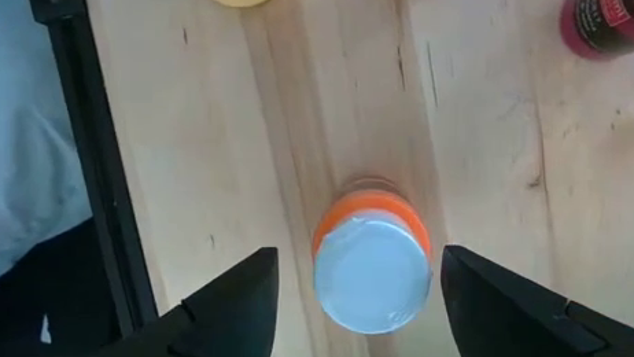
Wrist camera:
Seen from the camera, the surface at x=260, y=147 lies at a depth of 20.2cm.
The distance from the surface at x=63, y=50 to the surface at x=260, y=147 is 10.1cm.
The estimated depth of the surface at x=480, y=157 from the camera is 19.1cm.
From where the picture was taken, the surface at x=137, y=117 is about 20.8cm away.
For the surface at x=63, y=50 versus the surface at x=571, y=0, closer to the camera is the surface at x=571, y=0.
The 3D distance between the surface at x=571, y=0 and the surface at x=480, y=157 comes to 6.9cm.
